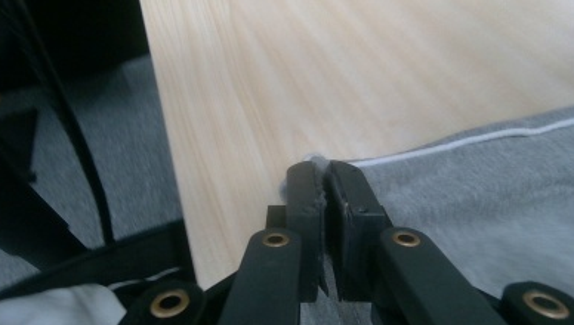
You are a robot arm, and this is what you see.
1. Let me know the depth of the spot at pixel (x=105, y=254). I need it in meters. Return JSON.
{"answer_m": 0.309}
2. Going by depth from the camera, is the spot at pixel (x=227, y=197) the nearer one relative to the spot at pixel (x=271, y=113)? Return JSON.
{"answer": true}
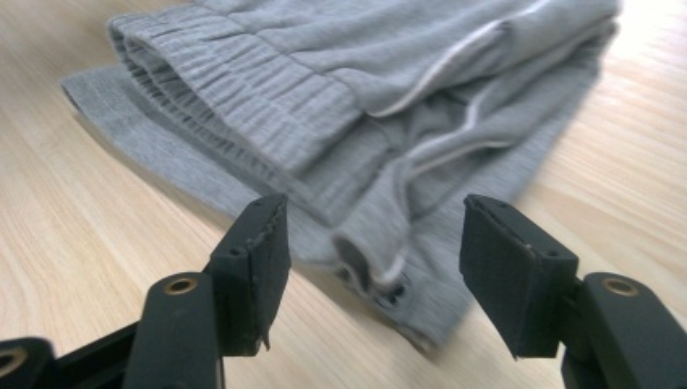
3. Let me know the depth of the spot at pixel (x=159, y=260). I need it in meters. Return JSON.
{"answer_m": 0.159}
4. Going by depth from the camera, is the spot at pixel (x=260, y=371) the nearer one relative to the spot at pixel (x=106, y=99)? Return JSON.
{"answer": true}
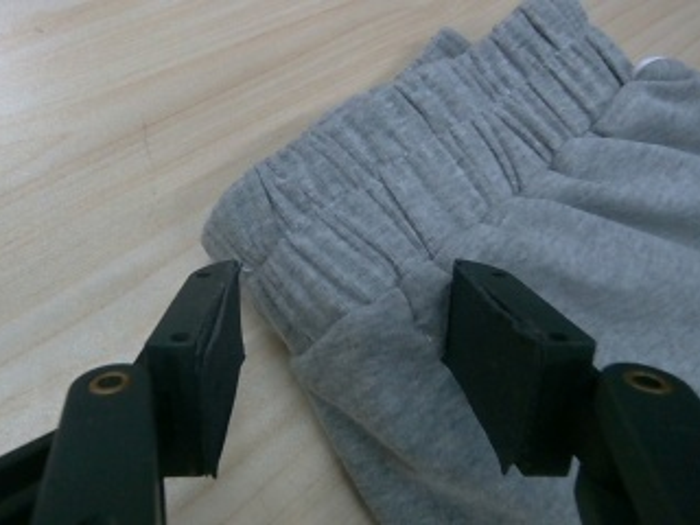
5. Let me know the depth of the spot at pixel (x=289, y=453). I need it in meters. Return JSON.
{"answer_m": 0.132}
6. Going by depth from the camera, is the spot at pixel (x=270, y=112) the nearer one relative to the spot at pixel (x=173, y=211)? Return JSON.
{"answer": false}
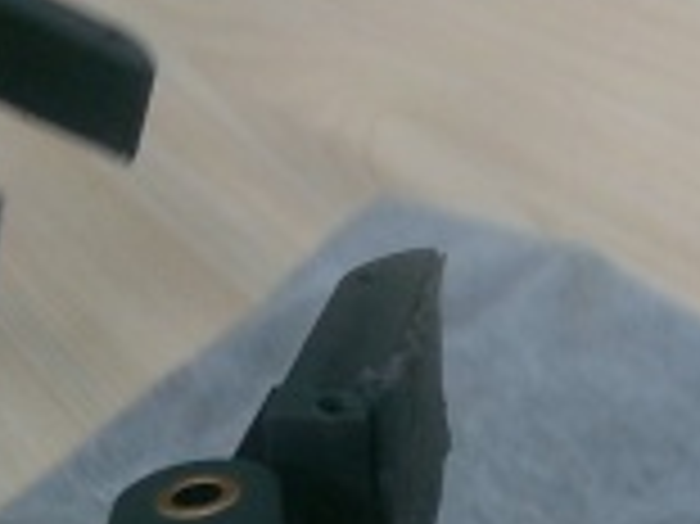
7. Let me know the depth of the spot at pixel (x=318, y=106). I need it in meters. Return JSON.
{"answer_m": 0.335}
8. Going by depth from the camera, is the spot at pixel (x=273, y=6) the nearer one relative to the spot at pixel (x=467, y=83)? Return JSON.
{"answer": false}
